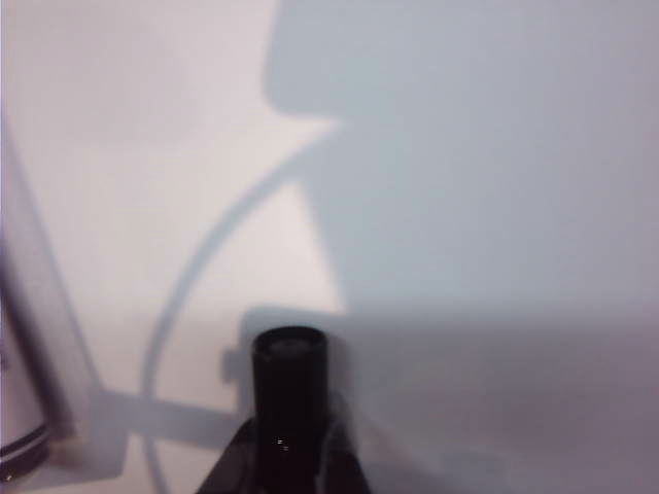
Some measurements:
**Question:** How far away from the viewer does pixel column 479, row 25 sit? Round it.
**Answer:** That's 0.09 m.

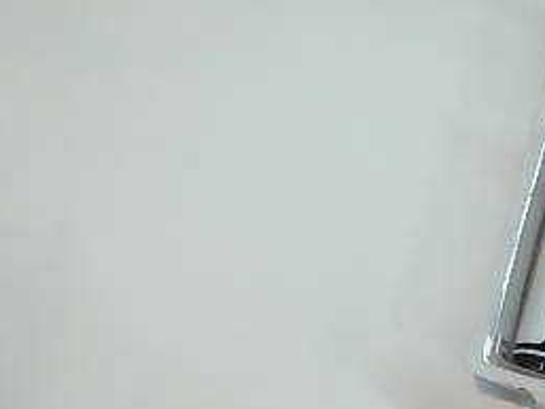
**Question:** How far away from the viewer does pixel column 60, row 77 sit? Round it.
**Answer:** That's 0.42 m.

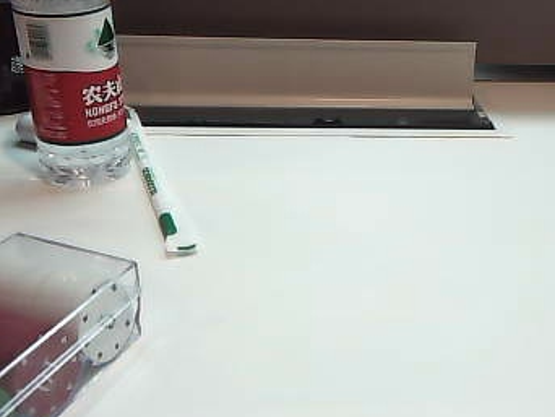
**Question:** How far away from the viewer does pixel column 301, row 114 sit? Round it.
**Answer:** That's 0.69 m.

